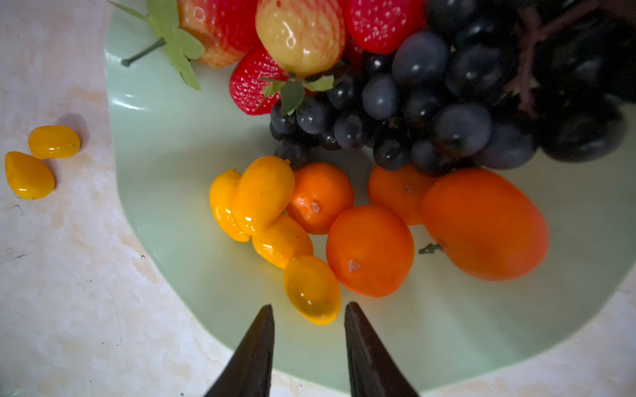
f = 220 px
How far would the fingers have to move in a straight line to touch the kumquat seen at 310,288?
0.010 meters.
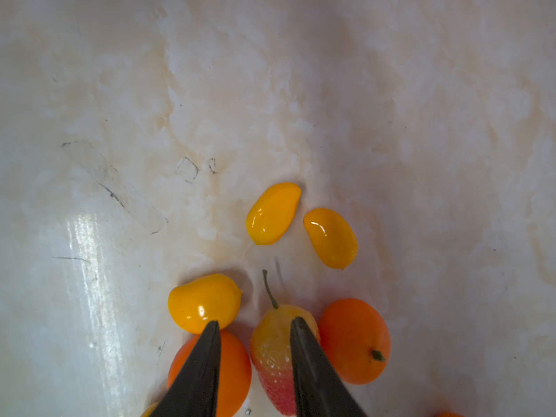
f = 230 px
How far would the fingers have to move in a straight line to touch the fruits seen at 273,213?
0.056 meters.
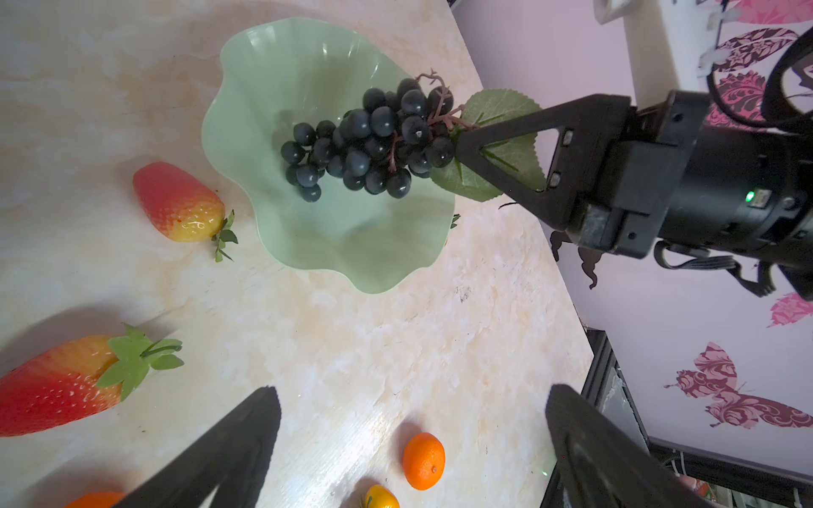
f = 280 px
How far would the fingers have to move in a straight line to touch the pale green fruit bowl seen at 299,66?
0.264 meters.
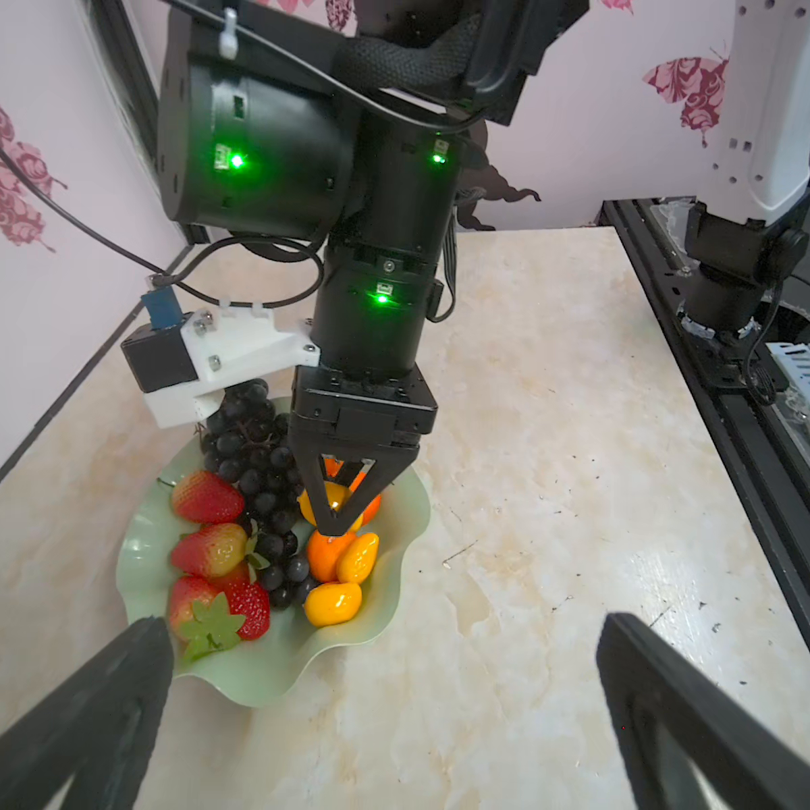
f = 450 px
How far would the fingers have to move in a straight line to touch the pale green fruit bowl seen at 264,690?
0.220 meters.
